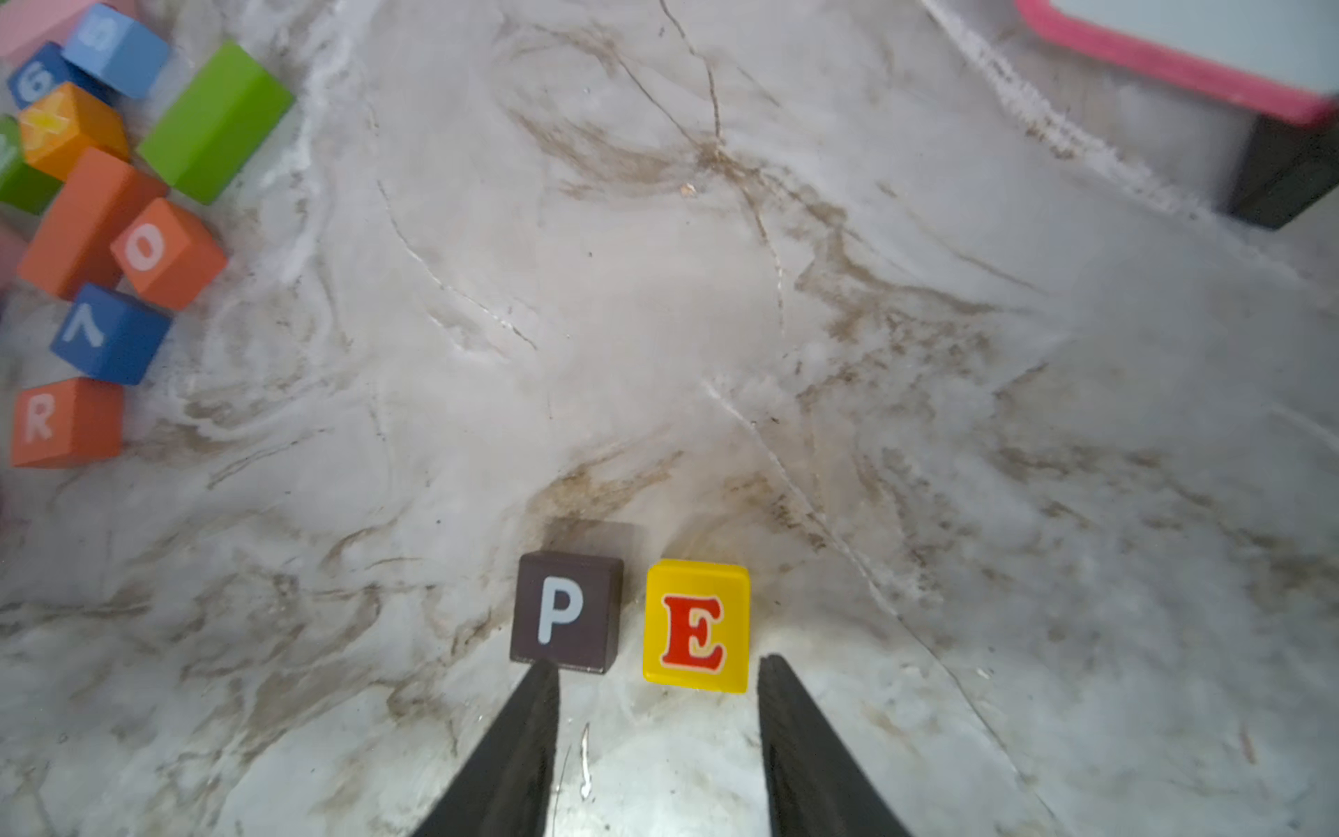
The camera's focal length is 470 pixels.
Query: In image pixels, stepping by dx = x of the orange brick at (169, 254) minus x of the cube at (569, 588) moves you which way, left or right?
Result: left
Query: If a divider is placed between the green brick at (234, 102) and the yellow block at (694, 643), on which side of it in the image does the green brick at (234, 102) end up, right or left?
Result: left
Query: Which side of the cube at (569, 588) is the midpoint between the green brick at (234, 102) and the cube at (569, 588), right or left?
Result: left
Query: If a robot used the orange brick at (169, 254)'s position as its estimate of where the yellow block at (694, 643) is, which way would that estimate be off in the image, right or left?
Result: left
